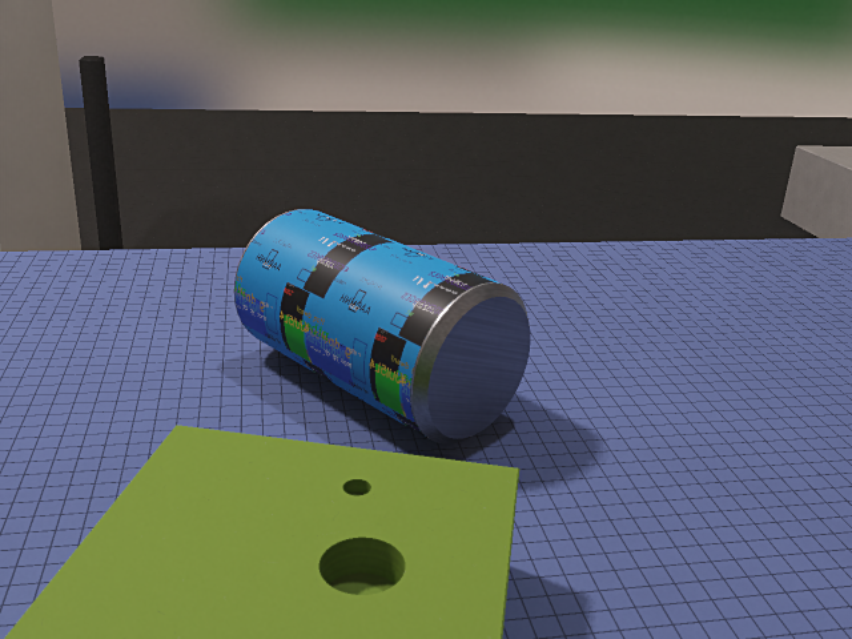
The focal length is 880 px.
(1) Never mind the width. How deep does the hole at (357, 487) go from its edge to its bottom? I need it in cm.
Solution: 0.5
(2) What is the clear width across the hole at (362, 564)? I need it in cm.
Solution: 2.2
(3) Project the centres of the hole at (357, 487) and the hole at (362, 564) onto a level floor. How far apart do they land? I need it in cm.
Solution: 3.4
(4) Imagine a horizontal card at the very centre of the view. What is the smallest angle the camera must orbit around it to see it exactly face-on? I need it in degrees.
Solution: 66
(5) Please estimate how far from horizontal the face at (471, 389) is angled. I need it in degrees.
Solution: 90
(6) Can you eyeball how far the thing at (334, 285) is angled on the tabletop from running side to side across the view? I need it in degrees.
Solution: 45
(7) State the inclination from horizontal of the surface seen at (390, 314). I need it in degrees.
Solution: 51
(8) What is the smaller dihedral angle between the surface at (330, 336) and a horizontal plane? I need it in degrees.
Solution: 82
